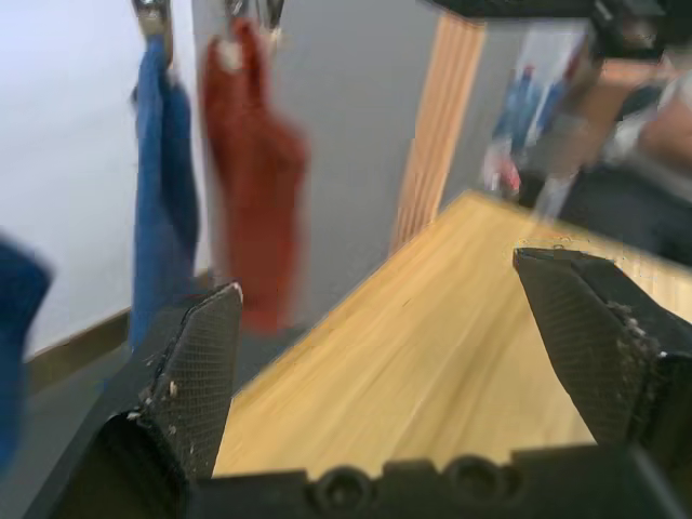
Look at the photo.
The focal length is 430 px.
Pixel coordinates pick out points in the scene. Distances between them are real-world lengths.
Euclidean distance pixel <478, 391> to pixel <507, 468> - 26.6 centimeters
farther from viewpoint pixel <478, 391> vs pixel <651, 356> - Pixel <478, 391>
pixel <346, 353> camera range - 31.1 centimeters
pixel <507, 468> z-depth - 5.4 centimeters
closer to viewer pixel <648, 422> vs pixel <318, 428> - Pixel <648, 422>
